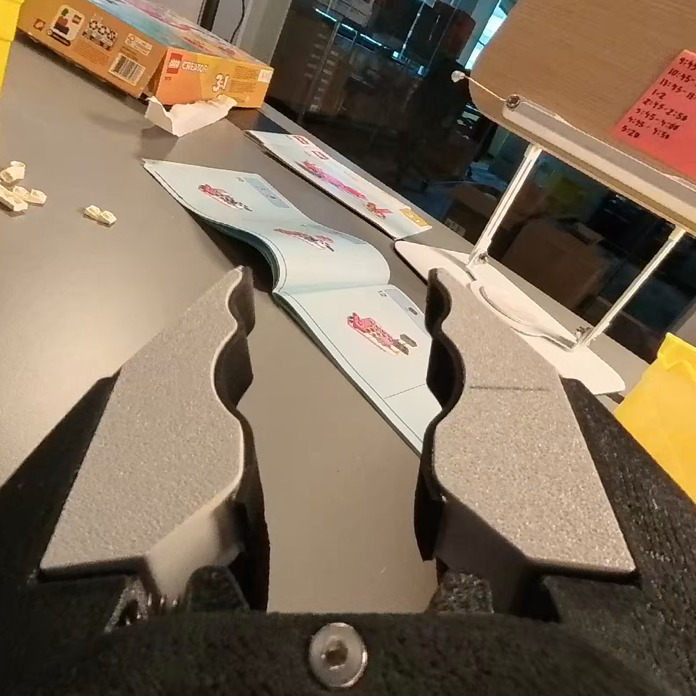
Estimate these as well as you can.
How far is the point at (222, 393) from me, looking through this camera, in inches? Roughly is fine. 4 inches
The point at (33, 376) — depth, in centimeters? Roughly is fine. 19 centimeters
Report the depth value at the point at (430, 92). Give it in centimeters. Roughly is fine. 381 centimeters
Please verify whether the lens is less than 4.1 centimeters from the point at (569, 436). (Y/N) N
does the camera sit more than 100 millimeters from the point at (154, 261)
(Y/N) Y
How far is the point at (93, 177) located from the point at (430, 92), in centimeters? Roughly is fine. 408 centimeters
